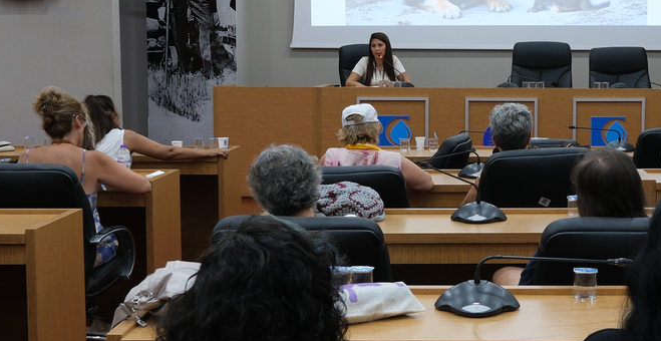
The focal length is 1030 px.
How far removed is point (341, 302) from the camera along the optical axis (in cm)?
162

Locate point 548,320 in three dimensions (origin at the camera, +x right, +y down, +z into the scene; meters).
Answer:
(0.43, 0.30, 1.98)

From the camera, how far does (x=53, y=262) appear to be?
131 inches

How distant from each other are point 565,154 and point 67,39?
5211 millimetres

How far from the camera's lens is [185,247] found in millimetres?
5850

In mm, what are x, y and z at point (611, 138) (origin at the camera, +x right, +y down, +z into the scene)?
(1944, -220, 6944)

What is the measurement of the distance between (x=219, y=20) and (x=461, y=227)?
5.98m

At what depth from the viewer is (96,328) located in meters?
4.53

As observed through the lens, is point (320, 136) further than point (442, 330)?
Yes

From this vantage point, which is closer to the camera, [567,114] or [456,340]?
[456,340]

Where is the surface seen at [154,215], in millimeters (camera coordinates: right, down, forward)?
(-747, 195, 4656)

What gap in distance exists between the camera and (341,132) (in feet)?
14.9

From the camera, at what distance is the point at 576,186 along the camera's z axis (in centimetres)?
265

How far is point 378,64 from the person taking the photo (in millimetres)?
7743

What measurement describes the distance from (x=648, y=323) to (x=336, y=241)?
1.29 metres

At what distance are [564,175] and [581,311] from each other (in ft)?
5.98

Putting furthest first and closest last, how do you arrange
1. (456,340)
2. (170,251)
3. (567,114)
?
1. (567,114)
2. (170,251)
3. (456,340)

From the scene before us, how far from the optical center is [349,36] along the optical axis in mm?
8879

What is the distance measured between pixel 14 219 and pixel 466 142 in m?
2.17

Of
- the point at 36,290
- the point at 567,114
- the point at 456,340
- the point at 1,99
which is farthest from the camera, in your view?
the point at 1,99

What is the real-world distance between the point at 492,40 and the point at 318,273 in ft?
24.9

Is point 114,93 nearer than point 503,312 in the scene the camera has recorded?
No

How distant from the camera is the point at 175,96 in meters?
8.97
